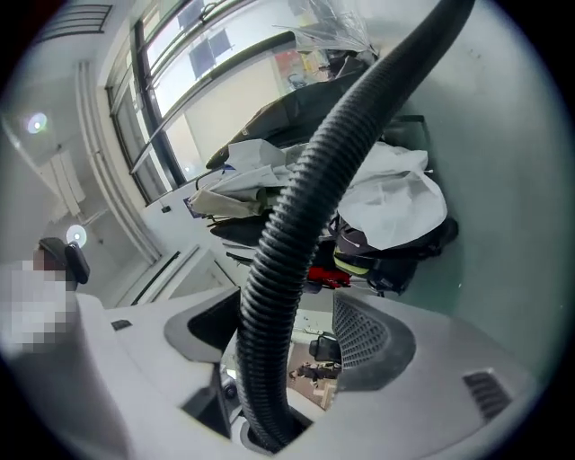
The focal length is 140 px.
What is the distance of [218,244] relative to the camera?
1.886 metres

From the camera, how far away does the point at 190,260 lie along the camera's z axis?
193.5 cm

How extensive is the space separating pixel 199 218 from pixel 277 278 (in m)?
1.970

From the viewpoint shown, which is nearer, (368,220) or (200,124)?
(368,220)

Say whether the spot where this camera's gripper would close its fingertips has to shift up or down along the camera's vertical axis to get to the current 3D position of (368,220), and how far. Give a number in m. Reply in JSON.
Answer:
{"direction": "up", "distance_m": 0.073}

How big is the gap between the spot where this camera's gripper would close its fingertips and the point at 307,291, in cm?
122.9

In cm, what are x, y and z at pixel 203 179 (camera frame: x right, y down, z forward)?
(-71.2, -41.8, 104.1)

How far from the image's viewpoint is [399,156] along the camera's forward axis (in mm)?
354

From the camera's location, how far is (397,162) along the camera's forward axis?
0.354 meters

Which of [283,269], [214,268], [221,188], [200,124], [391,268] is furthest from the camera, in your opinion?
[214,268]

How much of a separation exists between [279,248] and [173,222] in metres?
2.673

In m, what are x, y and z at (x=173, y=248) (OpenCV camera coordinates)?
(-2.593, 0.497, 2.618)

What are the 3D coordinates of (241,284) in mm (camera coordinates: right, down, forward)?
(-890, 1160, 2553)

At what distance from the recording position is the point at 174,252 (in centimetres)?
274.0

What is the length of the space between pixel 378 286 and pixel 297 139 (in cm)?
93.3

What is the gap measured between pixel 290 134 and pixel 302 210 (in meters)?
0.778

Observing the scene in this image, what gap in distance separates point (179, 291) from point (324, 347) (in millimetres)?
2809

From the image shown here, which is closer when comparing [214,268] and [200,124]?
[200,124]

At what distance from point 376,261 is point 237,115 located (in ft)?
5.501

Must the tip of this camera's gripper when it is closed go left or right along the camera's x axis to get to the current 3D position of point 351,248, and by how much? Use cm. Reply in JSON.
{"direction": "right", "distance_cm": 25.6}

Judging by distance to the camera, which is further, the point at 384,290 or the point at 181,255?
the point at 181,255

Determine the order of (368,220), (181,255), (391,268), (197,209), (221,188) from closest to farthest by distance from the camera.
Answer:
(368,220) → (391,268) → (221,188) → (197,209) → (181,255)

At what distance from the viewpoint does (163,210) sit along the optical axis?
68.17 inches

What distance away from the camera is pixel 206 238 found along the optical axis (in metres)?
1.897

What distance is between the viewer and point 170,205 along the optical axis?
169.3 centimetres

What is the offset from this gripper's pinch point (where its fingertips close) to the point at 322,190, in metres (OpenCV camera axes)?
(0.027, -0.073, -0.038)

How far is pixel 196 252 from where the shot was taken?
6.921 ft
